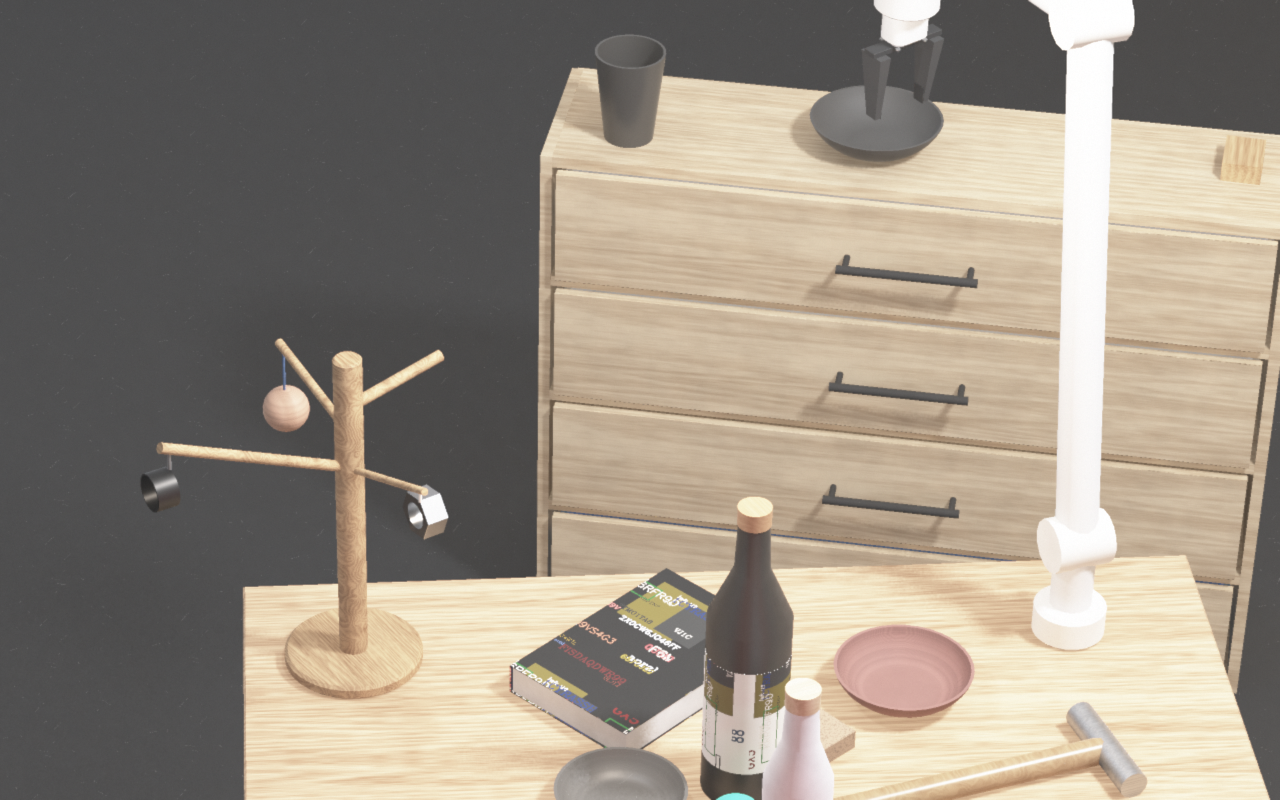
Q: How far into the scene is the bowl at (903, 670), counting from the camera? Don't use digits.
A: three hundred sixty-seven centimetres
Q: In this picture, how far from the camera is the ball at (286, 408)? Don't use digits.
A: three hundred sixty-two centimetres
Q: What is the true 3D distance from the ball at (286, 408) to the cap at (160, 489)? Don't use digits.
A: twenty-three centimetres
Q: the point at (1075, 306) further than 200 centimetres from cam
A: yes
Q: Distance of the nut at (425, 513) from the lens? Don't use digits.
A: three hundred forty-five centimetres
Q: How much more depth does the point at (858, 225) have than the point at (556, 655)? Don't use digits.
A: one hundred two centimetres
Q: Which is farther away in this picture, the cap at (160, 489) or the point at (1018, 555)?
A: the point at (1018, 555)
